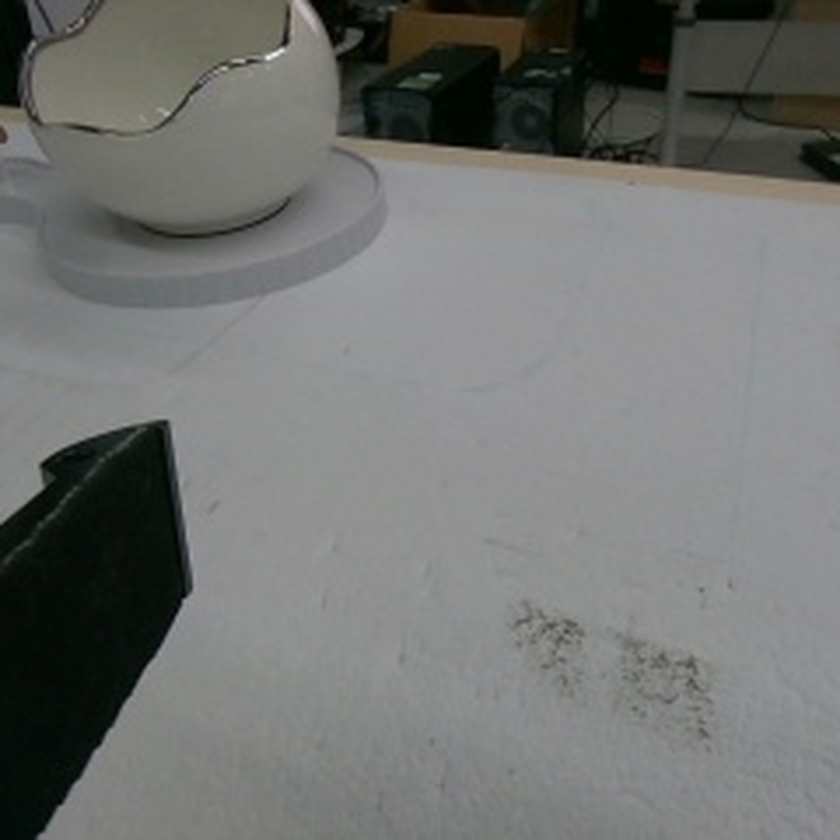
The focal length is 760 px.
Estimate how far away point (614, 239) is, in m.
0.358
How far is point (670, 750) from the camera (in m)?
0.166
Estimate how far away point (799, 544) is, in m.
0.210
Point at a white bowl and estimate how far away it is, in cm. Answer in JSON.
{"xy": [166, 54], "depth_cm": 37.2}
